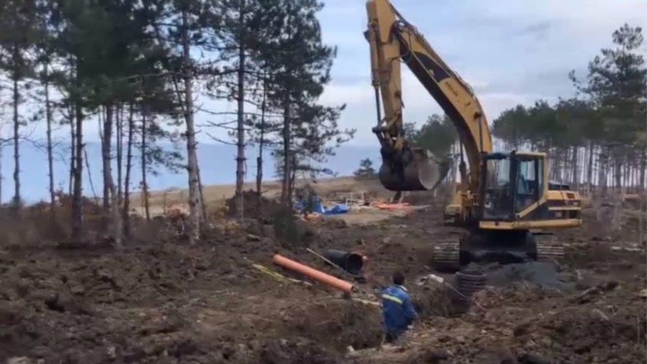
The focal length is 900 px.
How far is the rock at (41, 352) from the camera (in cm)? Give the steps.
Opposite edges: (30, 350), (56, 354)
Actual size ≈ 27.1 cm
Size in pixels = √((56 - 30)² + (354 - 350)²) = 26 px
Distance = focal length · actual size / size in pixels = 900 · 27.1 / 26 = 938.1 cm
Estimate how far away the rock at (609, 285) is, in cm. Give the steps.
Opposite edges: (599, 288), (618, 282)
Actual size ≈ 30.3 cm
Size in pixels = √((618 - 599)² + (288 - 282)²) = 20 px
Distance = focal length · actual size / size in pixels = 900 · 30.3 / 20 = 1363.5 cm
